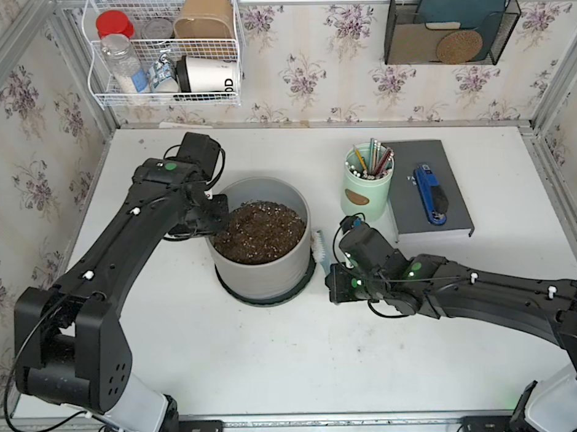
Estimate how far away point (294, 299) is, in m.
0.907
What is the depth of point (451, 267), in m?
0.616
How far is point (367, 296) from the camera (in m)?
0.725
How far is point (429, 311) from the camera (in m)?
0.615
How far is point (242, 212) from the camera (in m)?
0.933
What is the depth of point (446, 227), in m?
0.979
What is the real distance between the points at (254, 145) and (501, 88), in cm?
69.2
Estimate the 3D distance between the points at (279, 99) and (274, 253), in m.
0.491
